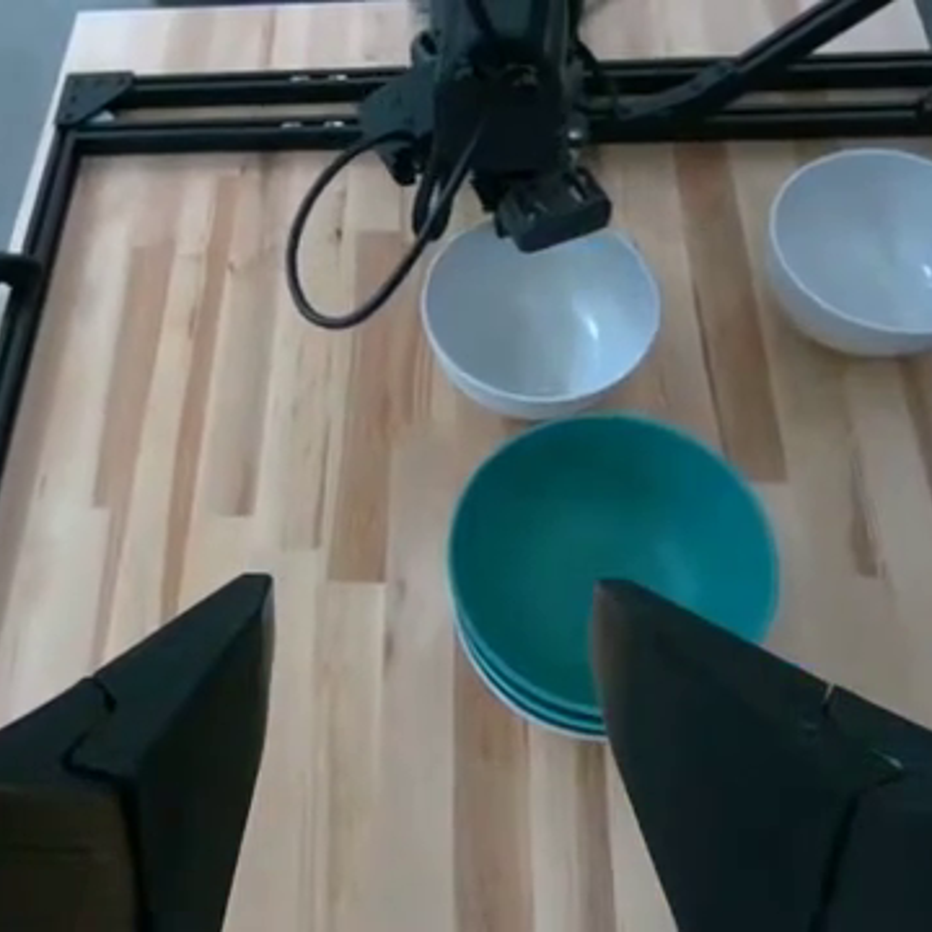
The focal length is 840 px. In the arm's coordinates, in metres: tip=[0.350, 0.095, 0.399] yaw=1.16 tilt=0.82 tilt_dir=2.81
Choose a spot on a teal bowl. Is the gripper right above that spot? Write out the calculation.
Teal bowl: at (604, 500)
Going straight down, the gripper lands at: (457, 835)
Offset right in the image ~ 0.088 m
Offset up in the image ~ 0.161 m
Image right, in the arm's axes = (cos(yaw), sin(yaw)) = (cos(1.16), sin(1.16)) = (0.399, 0.917)
Image up, in the arm's axes = (-sin(yaw), cos(yaw)) = (-0.917, 0.399)
Move = offset right * image right + offset up * image up = 0.088 * (0.399, 0.917) + 0.161 * (-0.917, 0.399) = (-0.113, 0.145) m
Goal = tip + move = (0.350, 0.095) + (-0.113, 0.145) = (0.237, 0.240) m
Distance to move = sqrt((-0.113)**2 + 0.145**2) = 0.184 m
Lined up (within 0.02 m)? 0.184 >= 0.02, so no
